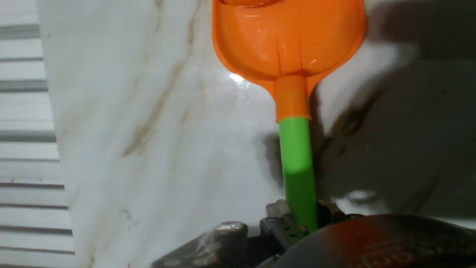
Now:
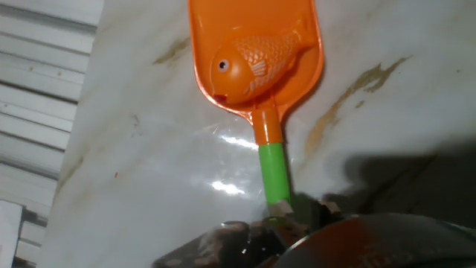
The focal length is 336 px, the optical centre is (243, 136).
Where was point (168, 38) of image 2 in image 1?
[127, 126]
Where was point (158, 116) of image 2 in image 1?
[146, 204]
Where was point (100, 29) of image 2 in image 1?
[57, 133]
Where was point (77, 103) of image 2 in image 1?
[67, 207]
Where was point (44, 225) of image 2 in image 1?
out of view
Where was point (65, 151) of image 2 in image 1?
[74, 252]
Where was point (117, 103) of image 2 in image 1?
[103, 201]
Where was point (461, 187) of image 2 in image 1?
[466, 210]
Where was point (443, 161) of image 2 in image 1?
[444, 189]
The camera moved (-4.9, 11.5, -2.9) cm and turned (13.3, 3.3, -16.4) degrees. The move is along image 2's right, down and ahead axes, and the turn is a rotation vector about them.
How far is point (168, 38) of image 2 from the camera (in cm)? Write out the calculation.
Match in image 1: (127, 126)
Lens distortion: small
With the camera's turn undone = (127, 126) rotated by (-13.3, -3.3, 16.4) degrees = (100, 168)
Parallax in y = 168 − 38 = 130 px
Pixels from centre = 168 − 136 = 32 px
Depth = (focal length × move down − pixels from centre × move ahead) / parallax = (336 × 11.5 − 32 × (-2.9)) / 130 = (3864 − (-92.8)) / 130 = 3956.8 / 130 = 30.4 cm
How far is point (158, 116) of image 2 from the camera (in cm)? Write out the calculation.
Match in image 1: (146, 204)
Lens distortion: small
With the camera's turn undone = (146, 204) rotated by (-13.3, -3.3, 16.4) degrees = (89, 255)
Parallax in y = 255 − 116 = 139 px
Pixels from centre = 255 − 136 = 119 px
Depth = (focal length × move down − pixels from centre × move ahead) / parallax = (336 × 11.5 − 119 × (-2.9)) / 139 = (3864 − (-345.1)) / 139 = 4209.1 / 139 = 30.3 cm
